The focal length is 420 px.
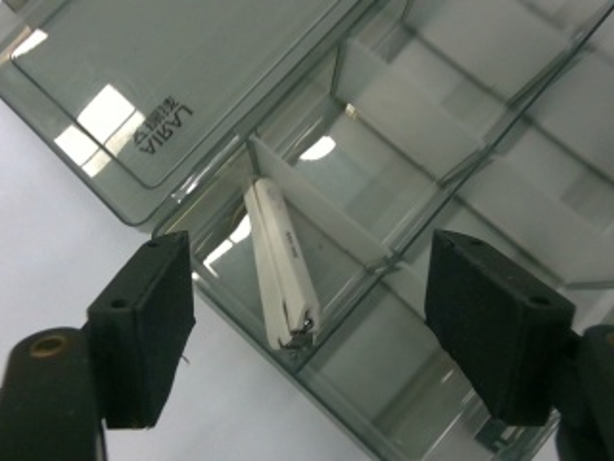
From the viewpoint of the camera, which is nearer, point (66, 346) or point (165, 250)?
point (66, 346)

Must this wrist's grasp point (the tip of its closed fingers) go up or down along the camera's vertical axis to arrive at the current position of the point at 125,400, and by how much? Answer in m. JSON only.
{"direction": "down", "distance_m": 0.021}

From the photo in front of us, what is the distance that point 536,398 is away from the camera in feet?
0.247

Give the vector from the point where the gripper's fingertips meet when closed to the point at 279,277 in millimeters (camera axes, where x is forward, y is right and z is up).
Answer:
(29, -11, -9)

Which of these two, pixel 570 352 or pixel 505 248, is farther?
pixel 505 248

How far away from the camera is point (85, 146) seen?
16.9 cm

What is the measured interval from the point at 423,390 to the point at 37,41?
22.7 centimetres

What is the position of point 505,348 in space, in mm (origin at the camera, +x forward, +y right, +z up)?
(76, 35, -21)

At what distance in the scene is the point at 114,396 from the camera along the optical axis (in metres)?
0.068

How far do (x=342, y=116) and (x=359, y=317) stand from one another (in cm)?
8.8

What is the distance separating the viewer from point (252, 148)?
15.1 centimetres

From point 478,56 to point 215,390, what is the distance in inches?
6.90

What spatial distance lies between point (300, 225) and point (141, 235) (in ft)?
0.228

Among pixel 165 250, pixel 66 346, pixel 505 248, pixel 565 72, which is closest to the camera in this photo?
pixel 66 346

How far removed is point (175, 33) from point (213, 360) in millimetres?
146

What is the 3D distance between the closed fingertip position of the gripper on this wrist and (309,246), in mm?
62

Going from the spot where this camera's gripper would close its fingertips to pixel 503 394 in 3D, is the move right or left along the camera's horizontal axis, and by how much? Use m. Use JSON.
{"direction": "right", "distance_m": 0.033}

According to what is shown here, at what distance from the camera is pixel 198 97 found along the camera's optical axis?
0.173m

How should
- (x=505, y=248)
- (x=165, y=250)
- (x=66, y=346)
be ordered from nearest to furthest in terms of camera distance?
(x=66, y=346)
(x=165, y=250)
(x=505, y=248)

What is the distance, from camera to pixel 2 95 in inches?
6.79

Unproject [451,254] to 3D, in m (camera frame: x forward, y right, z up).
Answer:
(0.096, 0.032, -0.005)

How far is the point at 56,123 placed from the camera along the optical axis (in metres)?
0.171

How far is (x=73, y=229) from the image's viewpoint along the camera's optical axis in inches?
6.97

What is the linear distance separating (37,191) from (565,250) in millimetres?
218

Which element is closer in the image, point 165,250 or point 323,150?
point 165,250

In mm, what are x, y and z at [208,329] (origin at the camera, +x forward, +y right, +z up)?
(171, -41, -41)

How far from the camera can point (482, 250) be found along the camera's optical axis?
93 millimetres
